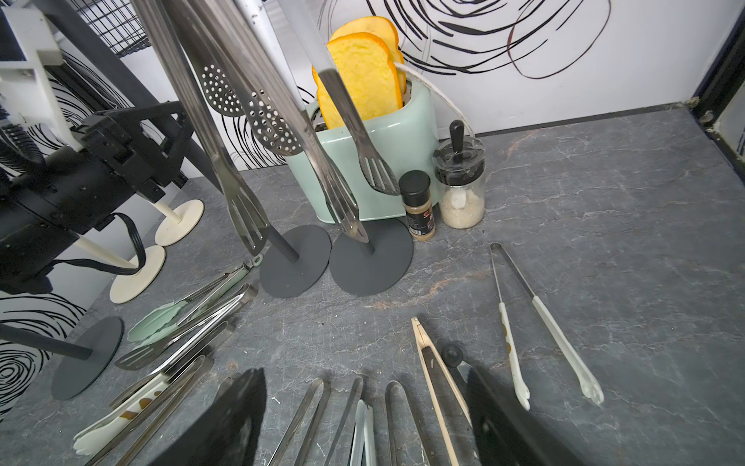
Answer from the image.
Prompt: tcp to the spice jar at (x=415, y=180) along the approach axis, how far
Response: 0.261 m

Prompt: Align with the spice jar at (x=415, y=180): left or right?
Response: right

